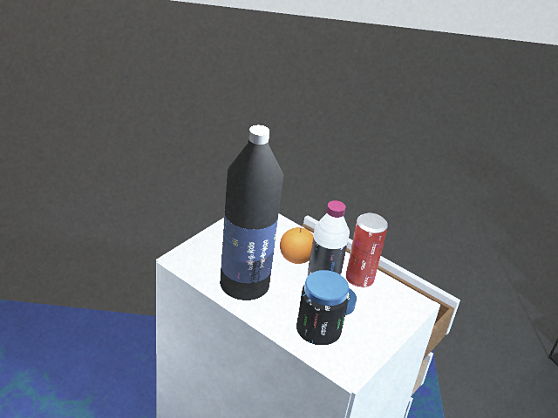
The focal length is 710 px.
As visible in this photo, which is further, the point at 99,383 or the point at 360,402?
the point at 99,383

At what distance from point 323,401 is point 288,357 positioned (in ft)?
0.29

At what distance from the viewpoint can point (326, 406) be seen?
44.41 inches

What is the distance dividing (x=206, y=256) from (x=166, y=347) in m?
0.22

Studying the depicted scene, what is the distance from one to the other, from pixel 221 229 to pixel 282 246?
14.5 centimetres

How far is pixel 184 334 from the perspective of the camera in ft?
4.31

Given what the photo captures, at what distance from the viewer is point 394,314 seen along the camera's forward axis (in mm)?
1223

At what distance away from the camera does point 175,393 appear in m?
1.43

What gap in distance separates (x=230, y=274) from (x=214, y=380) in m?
0.24

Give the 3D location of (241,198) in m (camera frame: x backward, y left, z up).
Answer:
(-1.091, 0.057, 0.017)

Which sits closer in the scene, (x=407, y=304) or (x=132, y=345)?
(x=407, y=304)

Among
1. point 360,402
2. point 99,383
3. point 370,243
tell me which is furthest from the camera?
point 99,383

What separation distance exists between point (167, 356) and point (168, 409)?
16.1 cm

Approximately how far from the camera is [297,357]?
1.12 metres

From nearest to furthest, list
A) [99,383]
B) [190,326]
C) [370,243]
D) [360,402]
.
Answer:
1. [360,402]
2. [370,243]
3. [190,326]
4. [99,383]

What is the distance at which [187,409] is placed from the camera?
1.43 metres

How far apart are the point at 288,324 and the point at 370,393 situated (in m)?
0.17

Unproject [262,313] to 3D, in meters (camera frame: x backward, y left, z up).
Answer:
(-1.193, 0.027, -0.177)

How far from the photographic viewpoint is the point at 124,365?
5.451ft

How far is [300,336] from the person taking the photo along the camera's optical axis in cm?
116.0

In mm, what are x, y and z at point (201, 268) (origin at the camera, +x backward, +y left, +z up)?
(-1268, 138, -107)

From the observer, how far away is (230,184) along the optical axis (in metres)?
1.10
